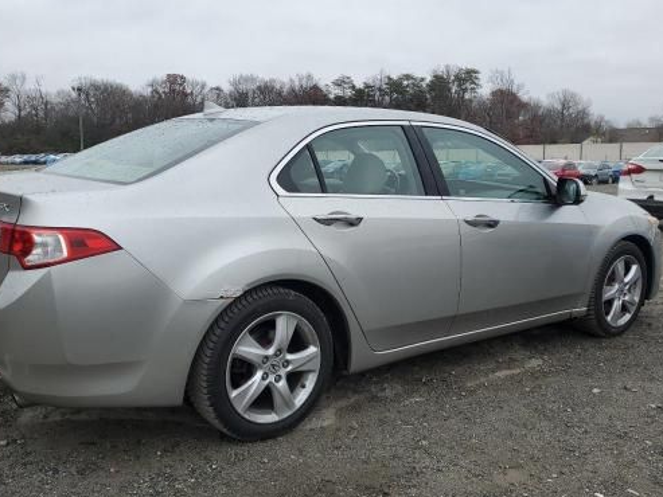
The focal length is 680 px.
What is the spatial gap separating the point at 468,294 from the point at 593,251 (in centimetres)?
119

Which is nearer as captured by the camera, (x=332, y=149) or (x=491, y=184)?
(x=332, y=149)

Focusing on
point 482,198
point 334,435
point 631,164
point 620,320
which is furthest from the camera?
point 631,164

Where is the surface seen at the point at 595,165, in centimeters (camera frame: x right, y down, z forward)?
(1486, -465, 3922)

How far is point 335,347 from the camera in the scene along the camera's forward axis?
3376 millimetres

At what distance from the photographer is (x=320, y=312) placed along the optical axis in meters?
3.15

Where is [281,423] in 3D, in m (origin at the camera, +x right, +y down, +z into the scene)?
(-0.23, 0.80, 3.08)

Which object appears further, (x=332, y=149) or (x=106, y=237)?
(x=332, y=149)

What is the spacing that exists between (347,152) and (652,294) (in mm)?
2887

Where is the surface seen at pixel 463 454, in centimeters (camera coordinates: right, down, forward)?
(58, 92, 302)

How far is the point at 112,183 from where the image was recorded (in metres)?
2.89

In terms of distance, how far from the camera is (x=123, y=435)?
3.10 metres

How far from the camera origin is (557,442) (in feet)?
10.4

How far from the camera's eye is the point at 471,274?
3719 mm

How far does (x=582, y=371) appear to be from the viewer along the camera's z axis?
13.5 ft

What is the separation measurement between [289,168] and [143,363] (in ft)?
3.67

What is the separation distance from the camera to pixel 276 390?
3.05 m

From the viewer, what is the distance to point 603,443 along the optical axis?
125 inches

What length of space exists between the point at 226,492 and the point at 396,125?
209cm

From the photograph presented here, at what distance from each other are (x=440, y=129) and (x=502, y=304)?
1058 millimetres

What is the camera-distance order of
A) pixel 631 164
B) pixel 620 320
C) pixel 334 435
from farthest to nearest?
pixel 631 164 > pixel 620 320 > pixel 334 435

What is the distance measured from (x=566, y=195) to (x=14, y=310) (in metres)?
3.22

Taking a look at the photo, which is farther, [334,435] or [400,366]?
[400,366]
